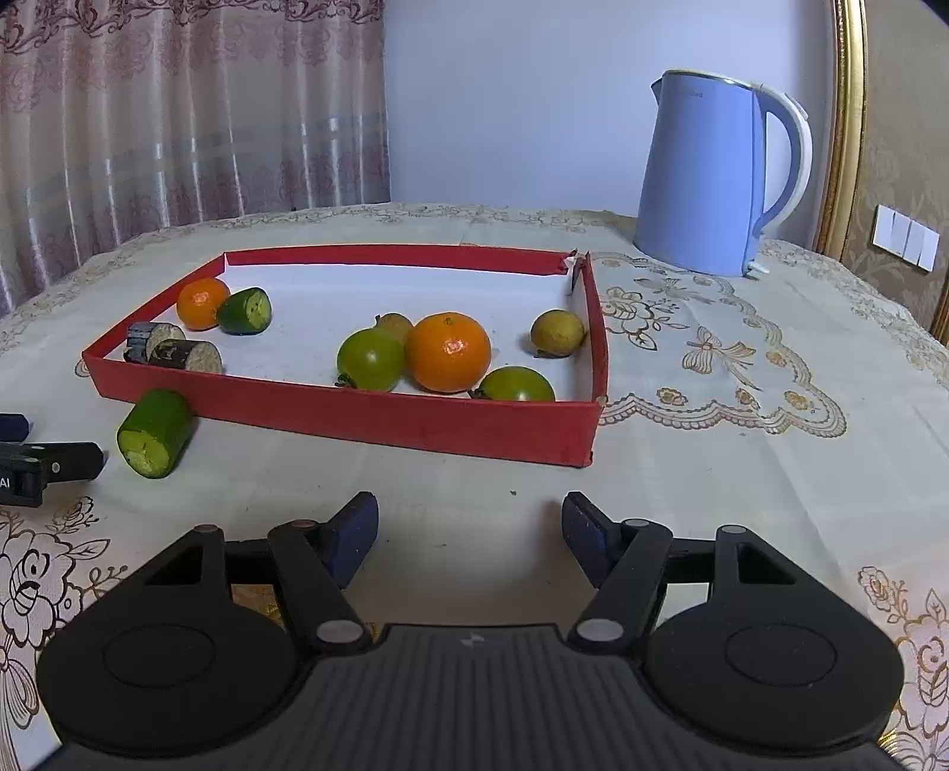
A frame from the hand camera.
Q1. Horizontally speaking, is the green tomato at x=370, y=360 between the yellowish fruit at x=558, y=333 and the right edge of the image?
A1. No

Q2. If the image were wrongly displayed as its mirror image, which way would one look from the yellowish fruit at x=558, y=333 to find the green tomato at x=370, y=360, left or right?
A2. Right

